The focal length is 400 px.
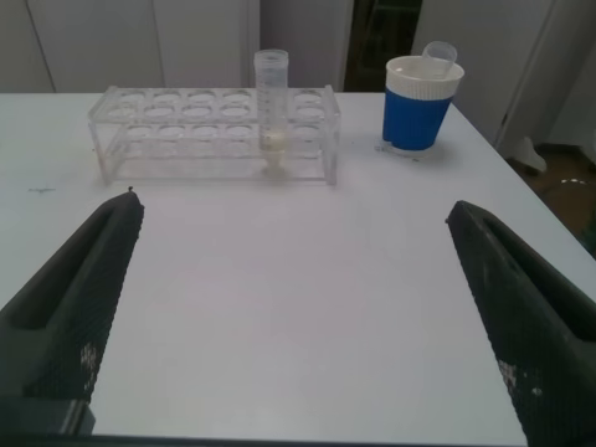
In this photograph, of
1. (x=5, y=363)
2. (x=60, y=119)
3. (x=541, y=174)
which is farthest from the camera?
(x=541, y=174)

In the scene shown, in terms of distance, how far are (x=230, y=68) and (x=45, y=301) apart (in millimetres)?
1121

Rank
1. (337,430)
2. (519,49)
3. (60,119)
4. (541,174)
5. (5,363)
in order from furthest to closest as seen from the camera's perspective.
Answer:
(541,174), (519,49), (60,119), (337,430), (5,363)

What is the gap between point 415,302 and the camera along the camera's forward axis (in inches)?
11.86

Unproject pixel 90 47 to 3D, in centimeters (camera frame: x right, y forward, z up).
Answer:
(-67.7, 125.4, 57.3)

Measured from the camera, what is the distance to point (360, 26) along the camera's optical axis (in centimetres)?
277.9

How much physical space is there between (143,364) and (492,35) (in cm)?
159.4

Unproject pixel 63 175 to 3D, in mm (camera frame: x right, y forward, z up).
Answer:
(-249, 408, 51)

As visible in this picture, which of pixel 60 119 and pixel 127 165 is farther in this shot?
pixel 60 119

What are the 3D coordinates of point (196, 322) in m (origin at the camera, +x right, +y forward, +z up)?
(-0.071, 0.274, -0.069)

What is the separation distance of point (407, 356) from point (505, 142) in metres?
1.663

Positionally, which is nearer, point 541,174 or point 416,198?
point 416,198

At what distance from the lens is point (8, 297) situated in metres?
0.278

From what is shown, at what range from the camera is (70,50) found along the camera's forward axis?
1.261 meters

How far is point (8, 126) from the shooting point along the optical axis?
0.490 metres

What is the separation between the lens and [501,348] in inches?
3.86

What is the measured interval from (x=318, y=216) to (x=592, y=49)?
188.4cm

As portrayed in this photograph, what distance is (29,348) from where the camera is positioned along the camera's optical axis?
0.067 m

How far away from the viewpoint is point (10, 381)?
0.199 ft

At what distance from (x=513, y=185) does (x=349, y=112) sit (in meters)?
0.226

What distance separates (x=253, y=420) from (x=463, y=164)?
35.9 centimetres

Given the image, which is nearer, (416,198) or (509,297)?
(509,297)

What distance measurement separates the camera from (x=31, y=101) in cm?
54.6
